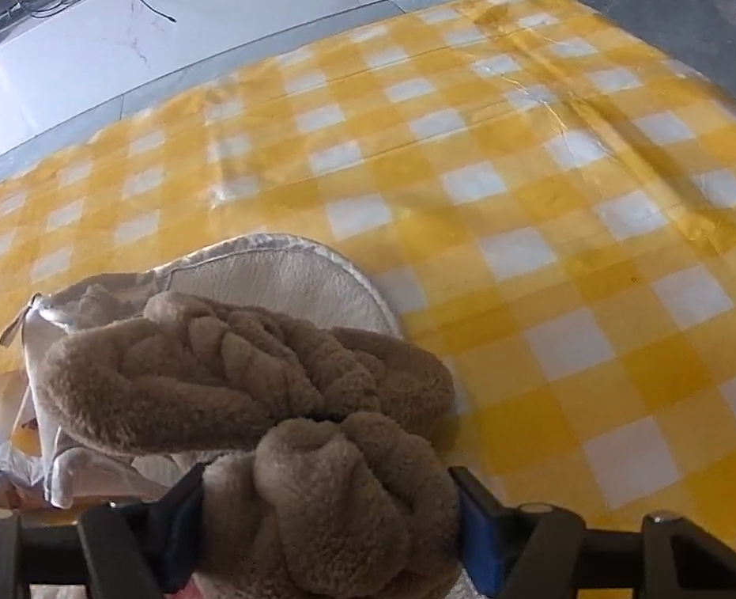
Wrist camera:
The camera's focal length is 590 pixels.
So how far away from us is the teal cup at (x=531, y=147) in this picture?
no teal cup visible
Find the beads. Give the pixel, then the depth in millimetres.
not in view
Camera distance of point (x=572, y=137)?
approximately 309 millimeters
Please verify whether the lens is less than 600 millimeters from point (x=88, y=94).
no
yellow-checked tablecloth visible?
yes
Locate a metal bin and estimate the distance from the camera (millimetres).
metal bin not found
